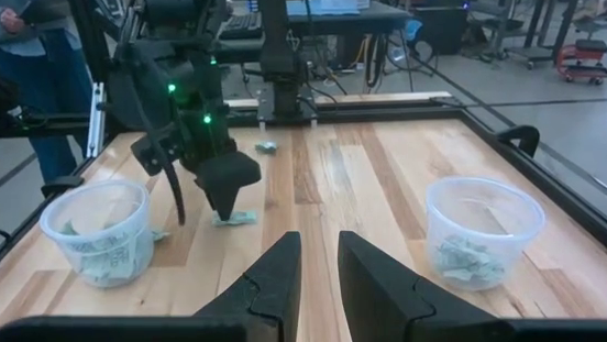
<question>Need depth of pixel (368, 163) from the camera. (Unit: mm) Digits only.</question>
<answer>624</answer>
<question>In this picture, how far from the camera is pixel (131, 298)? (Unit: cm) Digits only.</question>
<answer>36.6</answer>
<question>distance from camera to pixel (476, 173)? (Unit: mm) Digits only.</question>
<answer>593</answer>
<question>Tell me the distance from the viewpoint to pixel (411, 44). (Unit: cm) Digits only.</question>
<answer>437.8</answer>
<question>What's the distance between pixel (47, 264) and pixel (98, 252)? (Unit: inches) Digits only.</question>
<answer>5.1</answer>
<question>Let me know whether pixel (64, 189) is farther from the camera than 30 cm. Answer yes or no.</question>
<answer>yes</answer>
